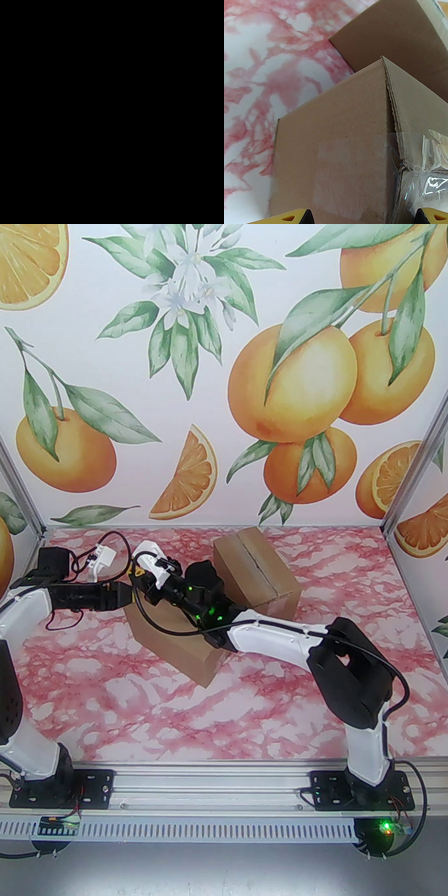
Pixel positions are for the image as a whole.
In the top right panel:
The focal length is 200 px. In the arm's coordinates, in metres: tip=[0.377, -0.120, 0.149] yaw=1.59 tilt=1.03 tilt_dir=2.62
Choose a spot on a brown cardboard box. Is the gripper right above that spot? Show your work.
Brown cardboard box: at (332, 150)
Going straight down, the gripper lands at: (266, 194)
Gap right in the image ≈ 0.008 m
Gap up in the image ≈ 0.037 m
Image right, in the arm's axes = (cos(yaw), sin(yaw)) = (cos(1.59), sin(1.59)) = (-0.019, 1.000)
Image up, in the arm's axes = (-sin(yaw), cos(yaw)) = (-1.000, -0.019)
Move = gap right × image right + gap up × image up = 0.008 × (-0.019, 1.000) + 0.037 × (-1.000, -0.019) = (-0.037, 0.007) m
Goal = tip + move = (0.377, -0.120) + (-0.037, 0.007) = (0.340, -0.113) m
Length of the move = √((-0.037)² + 0.007²) = 0.038 m
Lined up (within 0.02 m)? 0.038 ≥ 0.02, so no
